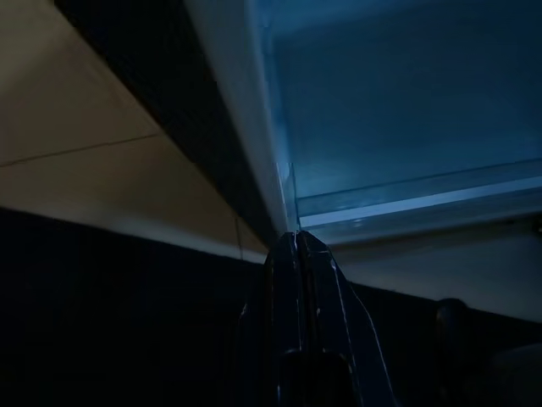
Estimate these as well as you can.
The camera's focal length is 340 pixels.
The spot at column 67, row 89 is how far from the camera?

about 79.8 cm

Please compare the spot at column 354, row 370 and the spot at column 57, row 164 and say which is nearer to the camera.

the spot at column 354, row 370

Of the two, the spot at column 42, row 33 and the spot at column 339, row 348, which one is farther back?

the spot at column 42, row 33

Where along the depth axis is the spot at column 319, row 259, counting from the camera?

about 8.4 cm

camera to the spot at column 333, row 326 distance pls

about 6.8 cm

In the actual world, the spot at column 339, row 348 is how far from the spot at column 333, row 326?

about 0.5 cm

